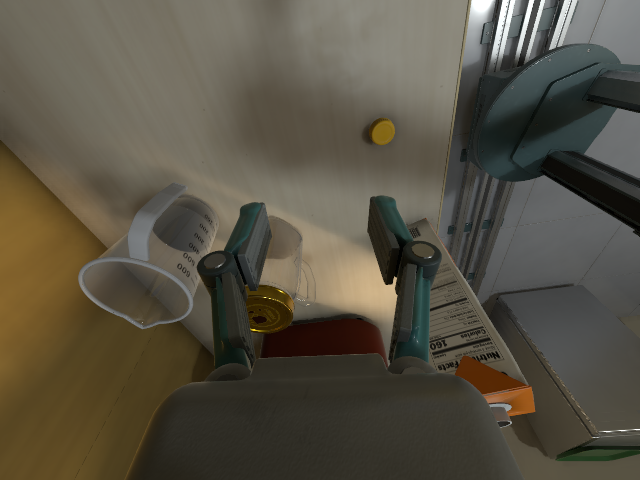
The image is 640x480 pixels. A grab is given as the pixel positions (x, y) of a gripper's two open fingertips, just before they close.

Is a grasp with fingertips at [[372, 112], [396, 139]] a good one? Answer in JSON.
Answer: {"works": true}

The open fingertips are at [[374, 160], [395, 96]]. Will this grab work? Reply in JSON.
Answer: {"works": true}

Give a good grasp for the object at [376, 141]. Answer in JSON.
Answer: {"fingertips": [[362, 145], [400, 113]]}

